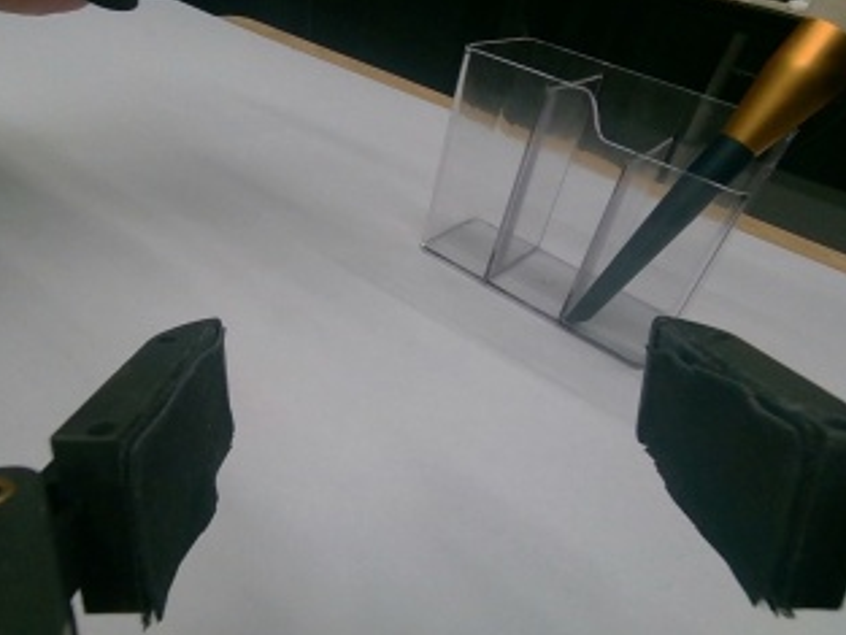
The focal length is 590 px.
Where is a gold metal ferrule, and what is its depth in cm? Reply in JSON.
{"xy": [820, 60], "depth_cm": 21.3}
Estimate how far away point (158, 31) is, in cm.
54.2
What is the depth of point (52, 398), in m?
0.193
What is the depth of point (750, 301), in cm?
32.9
